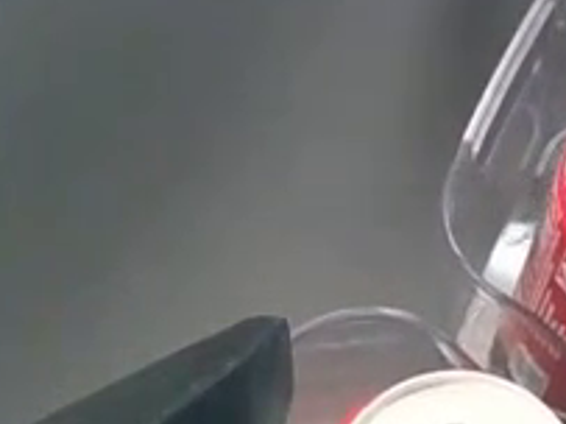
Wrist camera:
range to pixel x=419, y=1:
0.43 m
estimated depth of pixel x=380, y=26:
0.43 m
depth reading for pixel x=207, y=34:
0.43 m
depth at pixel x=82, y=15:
0.44 m
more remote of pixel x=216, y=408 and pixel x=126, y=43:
pixel x=126, y=43
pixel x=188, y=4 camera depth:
0.44 m
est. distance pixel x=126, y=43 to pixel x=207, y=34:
0.03 m
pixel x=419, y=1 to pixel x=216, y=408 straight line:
0.37 m
